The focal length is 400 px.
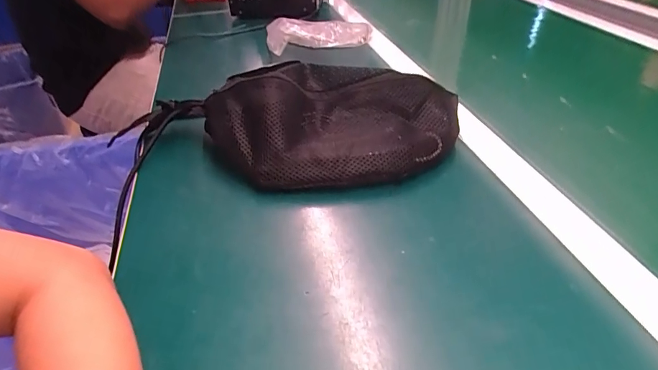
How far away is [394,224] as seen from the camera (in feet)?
1.14

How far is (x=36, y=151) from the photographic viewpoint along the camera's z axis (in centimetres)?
75.7

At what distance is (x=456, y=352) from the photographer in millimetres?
257

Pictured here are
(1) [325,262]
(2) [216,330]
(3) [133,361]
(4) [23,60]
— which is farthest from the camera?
(4) [23,60]

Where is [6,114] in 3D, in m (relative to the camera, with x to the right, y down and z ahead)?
(-1.306, -0.287, 1.634)

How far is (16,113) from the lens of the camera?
165.9 centimetres

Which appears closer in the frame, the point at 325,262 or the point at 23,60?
the point at 325,262

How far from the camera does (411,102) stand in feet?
1.43

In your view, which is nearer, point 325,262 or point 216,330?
point 216,330

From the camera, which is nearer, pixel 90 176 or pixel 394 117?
pixel 394 117

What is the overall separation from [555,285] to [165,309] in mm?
278

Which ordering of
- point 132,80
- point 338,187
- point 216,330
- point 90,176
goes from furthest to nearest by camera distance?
point 132,80, point 90,176, point 338,187, point 216,330

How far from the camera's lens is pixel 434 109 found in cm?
43.2

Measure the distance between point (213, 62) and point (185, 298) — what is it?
1.788ft

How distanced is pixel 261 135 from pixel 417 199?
15.9 centimetres

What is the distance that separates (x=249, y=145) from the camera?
15.32 inches

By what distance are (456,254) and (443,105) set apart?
190mm

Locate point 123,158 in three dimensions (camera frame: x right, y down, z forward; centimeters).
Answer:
(-40.8, -5.2, 80.2)

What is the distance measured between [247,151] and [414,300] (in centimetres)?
20.8

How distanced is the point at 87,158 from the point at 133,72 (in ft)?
0.96

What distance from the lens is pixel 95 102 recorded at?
3.085 ft

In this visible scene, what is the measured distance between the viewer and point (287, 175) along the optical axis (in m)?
0.38

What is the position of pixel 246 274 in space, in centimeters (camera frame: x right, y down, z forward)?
(-6.5, 7.0, 31.7)
